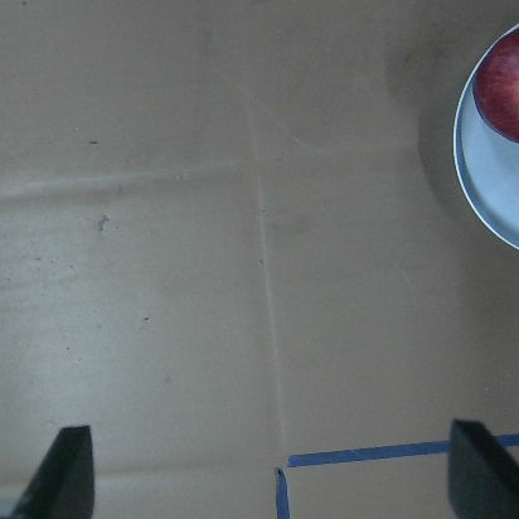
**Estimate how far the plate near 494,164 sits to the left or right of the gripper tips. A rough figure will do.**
19 cm to the right.

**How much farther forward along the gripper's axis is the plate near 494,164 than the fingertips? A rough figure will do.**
Approximately 28 cm.

